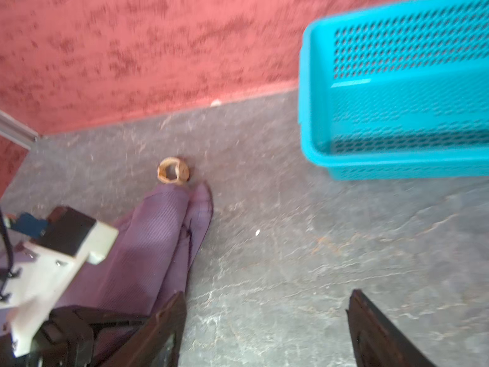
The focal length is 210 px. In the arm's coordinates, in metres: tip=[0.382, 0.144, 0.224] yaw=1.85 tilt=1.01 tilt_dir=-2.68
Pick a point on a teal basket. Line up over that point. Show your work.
Teal basket: at (434, 85)
Going straight down, the gripper lands at: (306, 310)
Offset right in the image ≈ 0.248 m
Offset up in the image ≈ 0.310 m
Image right, in the arm's axes = (cos(yaw), sin(yaw)) = (cos(1.85), sin(1.85)) = (-0.276, 0.961)
Image up, in the arm's axes = (-sin(yaw), cos(yaw)) = (-0.961, -0.276)
Move = offset right × image right + offset up × image up = 0.248 × (-0.276, 0.961) + 0.310 × (-0.961, -0.276) = (-0.366, 0.153) m
Goal = tip + move = (0.382, 0.144) + (-0.366, 0.153) = (0.016, 0.297) m
Distance to move = √((-0.366)² + 0.153²) = 0.397 m
Lined up before moving (within 0.02 m)? 0.397 ≥ 0.02, so no
